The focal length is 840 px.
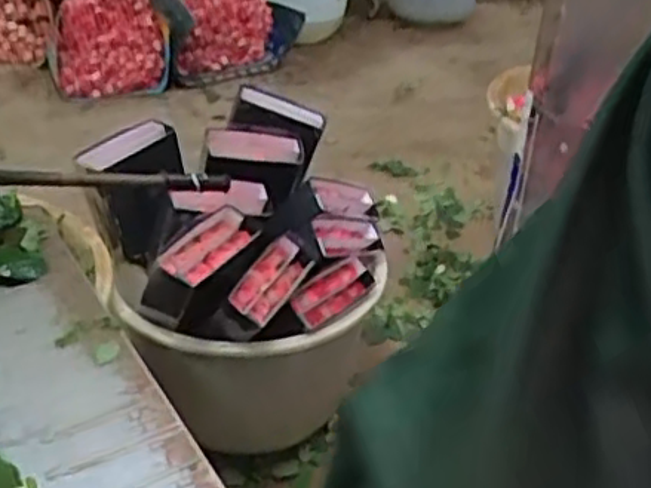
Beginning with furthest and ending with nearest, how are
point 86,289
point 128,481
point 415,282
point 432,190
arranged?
point 432,190
point 415,282
point 86,289
point 128,481

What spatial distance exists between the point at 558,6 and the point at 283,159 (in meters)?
0.62

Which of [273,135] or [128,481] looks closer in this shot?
[128,481]

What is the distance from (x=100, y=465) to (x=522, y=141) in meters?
1.12

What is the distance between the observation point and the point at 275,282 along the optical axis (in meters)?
1.55

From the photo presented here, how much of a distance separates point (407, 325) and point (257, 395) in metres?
0.53

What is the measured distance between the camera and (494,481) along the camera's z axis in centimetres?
30.8

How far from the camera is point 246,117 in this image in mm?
1749

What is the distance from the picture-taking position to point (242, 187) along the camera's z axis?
5.203ft

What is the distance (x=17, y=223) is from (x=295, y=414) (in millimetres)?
897

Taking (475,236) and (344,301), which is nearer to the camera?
(344,301)

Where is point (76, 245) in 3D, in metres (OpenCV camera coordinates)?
(-0.479, 0.003, 1.643)

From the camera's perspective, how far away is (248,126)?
68.00 inches

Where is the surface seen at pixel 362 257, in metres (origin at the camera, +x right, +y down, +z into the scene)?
(0.075, 0.027, 1.689)

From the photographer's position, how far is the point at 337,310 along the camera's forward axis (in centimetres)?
165.1

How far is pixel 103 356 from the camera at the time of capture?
87.2 centimetres

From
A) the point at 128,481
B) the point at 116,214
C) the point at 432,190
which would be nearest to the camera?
the point at 128,481

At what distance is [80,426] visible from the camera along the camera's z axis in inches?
31.03

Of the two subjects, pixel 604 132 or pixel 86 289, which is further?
pixel 86 289

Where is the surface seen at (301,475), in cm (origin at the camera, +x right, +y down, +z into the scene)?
(-4.8, 47.3, 171.1)

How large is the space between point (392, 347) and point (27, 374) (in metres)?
1.32

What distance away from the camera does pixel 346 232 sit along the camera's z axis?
67.57 inches

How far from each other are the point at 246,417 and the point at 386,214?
1.11 meters
